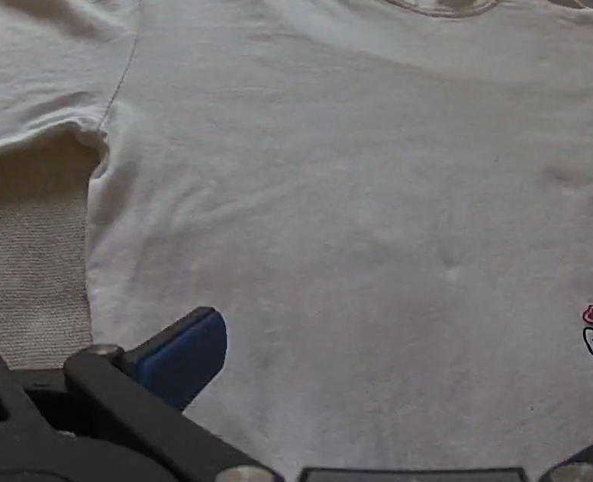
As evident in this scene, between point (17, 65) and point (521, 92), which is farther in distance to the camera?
point (521, 92)

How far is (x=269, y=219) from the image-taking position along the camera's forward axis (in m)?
0.250

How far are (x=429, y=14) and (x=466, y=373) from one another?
26.2 centimetres

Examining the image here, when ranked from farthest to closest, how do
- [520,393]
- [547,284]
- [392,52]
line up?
[392,52]
[547,284]
[520,393]

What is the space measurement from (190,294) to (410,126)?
15.8 centimetres

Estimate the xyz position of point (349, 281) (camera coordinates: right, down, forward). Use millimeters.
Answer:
(22, 18, 244)

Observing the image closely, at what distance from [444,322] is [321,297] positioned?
0.056m

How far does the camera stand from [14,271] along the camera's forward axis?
0.680 ft

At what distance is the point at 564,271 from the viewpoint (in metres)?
0.277

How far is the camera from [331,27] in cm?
33.5

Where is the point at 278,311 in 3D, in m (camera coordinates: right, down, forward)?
(-0.008, 0.028, 0.228)

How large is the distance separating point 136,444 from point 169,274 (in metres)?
0.150

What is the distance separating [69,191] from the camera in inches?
9.08

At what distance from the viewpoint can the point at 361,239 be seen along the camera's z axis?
25.7 cm

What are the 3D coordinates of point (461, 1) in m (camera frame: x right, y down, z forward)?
(0.121, -0.183, 0.393)

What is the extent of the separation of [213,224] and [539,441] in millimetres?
169

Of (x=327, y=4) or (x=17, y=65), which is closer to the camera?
(x=17, y=65)

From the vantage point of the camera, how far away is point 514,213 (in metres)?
0.291

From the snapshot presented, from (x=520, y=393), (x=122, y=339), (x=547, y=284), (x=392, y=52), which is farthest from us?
(x=392, y=52)

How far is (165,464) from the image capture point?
7.1 cm

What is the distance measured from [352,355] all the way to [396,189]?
0.093 meters

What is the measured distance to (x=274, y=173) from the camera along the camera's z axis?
0.264 m

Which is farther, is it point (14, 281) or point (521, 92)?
point (521, 92)
